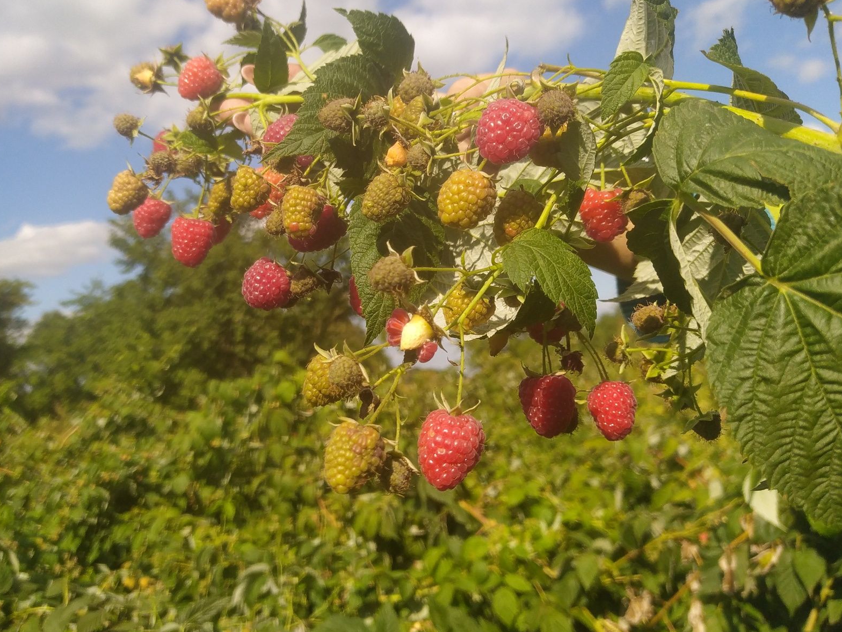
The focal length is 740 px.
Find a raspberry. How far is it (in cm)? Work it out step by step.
Position in the image: (449, 447)
Opposite edges: (437, 488), (457, 415)
Apparent size = √((457 − 437)² + (488 − 415)²) = 76 px
Physical size ≈ 2.6 cm
Distance from the camera = focal length × physical size ÷ apparent size = 740 × 2.6 ÷ 76 = 25.3 cm
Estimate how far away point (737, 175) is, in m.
0.201
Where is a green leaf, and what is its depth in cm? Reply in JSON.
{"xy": [738, 157], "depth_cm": 20.1}
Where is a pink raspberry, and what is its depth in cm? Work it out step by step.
Position in the image: (507, 130)
Opposite edges: (483, 157), (529, 105)
Apparent size = √((529 − 483)² + (157 − 105)²) = 69 px
Physical size ≈ 2.2 cm
Distance from the camera = focal length × physical size ÷ apparent size = 740 × 2.2 ÷ 69 = 23.6 cm
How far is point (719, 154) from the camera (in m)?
0.204
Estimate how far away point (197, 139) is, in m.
0.341
